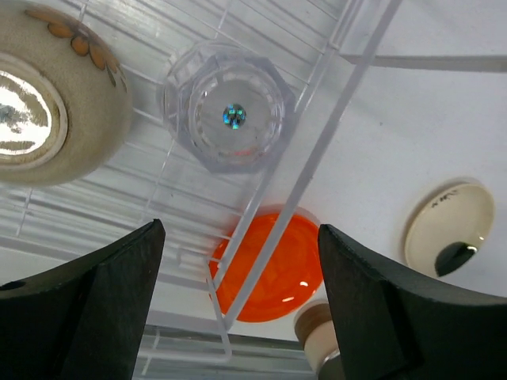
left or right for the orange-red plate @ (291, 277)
To grasp the orange-red plate @ (291, 277), the jaws have to slide right.

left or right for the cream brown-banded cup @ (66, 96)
To grasp the cream brown-banded cup @ (66, 96), the jaws have to slide left.

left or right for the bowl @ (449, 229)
To grasp the bowl @ (449, 229), the jaws have to slide right.

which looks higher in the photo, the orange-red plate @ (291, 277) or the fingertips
The fingertips are higher in the photo.

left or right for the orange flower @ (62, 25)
To grasp the orange flower @ (62, 25), the jaws have to slide left.

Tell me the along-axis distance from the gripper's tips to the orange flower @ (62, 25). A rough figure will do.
The along-axis distance from the fingertips to the orange flower @ (62, 25) works out to 10 centimeters.

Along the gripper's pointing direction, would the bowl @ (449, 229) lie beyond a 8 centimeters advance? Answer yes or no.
Yes

